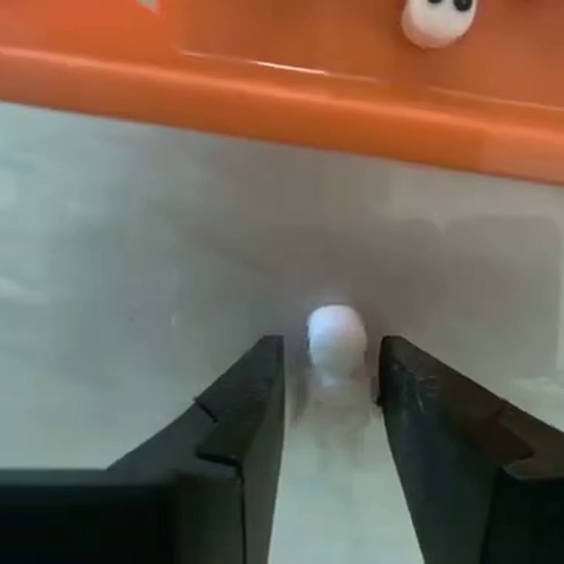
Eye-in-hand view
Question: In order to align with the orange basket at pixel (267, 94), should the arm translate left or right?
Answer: left

